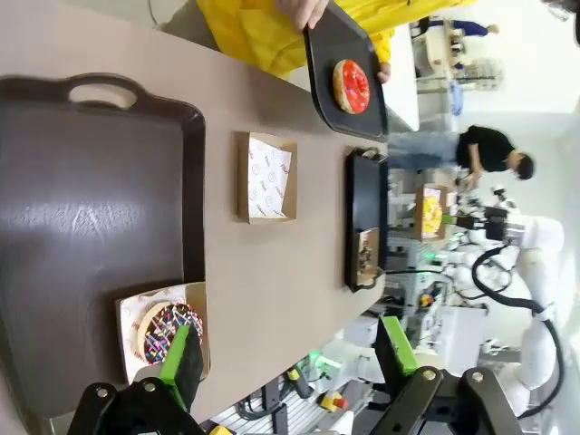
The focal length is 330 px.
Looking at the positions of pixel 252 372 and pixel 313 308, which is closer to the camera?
pixel 252 372

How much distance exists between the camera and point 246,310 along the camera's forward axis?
1.793 ft

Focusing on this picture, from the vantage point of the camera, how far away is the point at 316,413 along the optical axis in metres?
1.11

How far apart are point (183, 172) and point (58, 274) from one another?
0.21 m

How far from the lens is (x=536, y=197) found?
3.78m

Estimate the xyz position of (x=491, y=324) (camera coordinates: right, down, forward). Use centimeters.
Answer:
(269.7, 137.7, 366.5)

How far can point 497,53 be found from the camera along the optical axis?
11.608 ft

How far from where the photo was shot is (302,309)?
2.267ft

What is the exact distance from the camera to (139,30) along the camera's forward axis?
0.34 m

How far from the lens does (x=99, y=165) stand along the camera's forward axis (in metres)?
0.32

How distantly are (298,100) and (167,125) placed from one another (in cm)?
32.7

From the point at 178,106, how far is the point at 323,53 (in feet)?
0.80

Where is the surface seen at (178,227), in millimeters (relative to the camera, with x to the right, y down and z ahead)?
(-148, 8, 418)

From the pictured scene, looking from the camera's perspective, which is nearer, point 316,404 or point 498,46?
point 316,404

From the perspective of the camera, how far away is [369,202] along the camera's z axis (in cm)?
95.8

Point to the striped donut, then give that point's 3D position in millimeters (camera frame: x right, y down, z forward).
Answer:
(164, 333), at (-151, 133, 359)

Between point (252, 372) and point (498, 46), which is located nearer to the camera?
point (252, 372)

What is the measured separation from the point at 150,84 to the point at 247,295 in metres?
0.37
